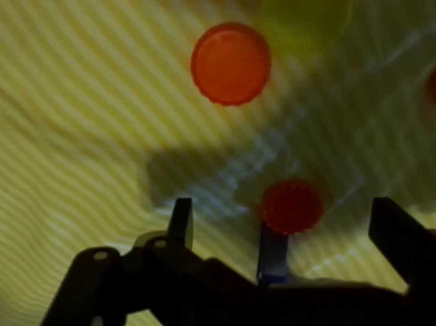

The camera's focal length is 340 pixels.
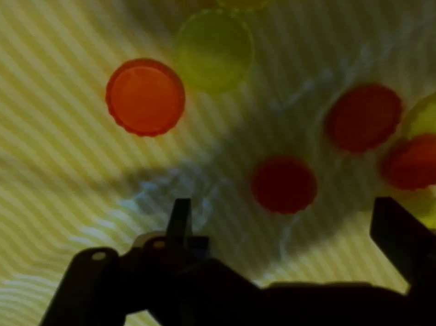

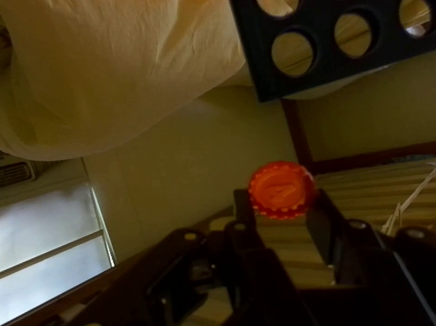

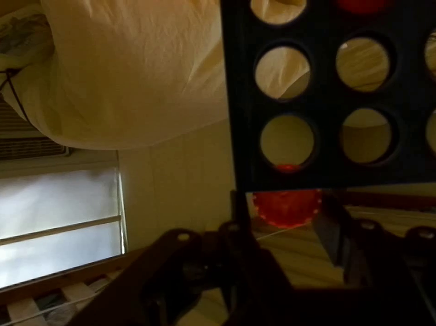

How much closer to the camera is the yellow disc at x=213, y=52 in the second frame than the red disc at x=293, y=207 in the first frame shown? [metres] 0.039 m
